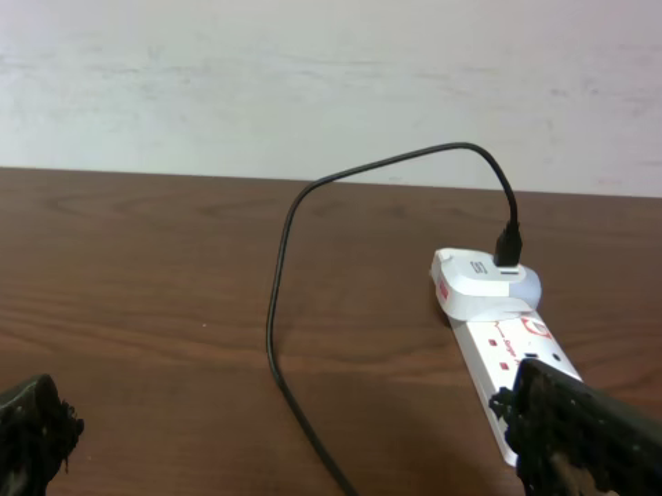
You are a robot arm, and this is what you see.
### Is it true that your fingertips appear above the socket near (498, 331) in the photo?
no

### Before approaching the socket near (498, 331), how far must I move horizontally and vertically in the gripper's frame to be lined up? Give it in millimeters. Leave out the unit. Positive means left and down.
[-160, 118]

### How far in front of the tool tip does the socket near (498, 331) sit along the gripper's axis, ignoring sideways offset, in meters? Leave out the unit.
0.195

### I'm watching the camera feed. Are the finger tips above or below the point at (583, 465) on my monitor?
above

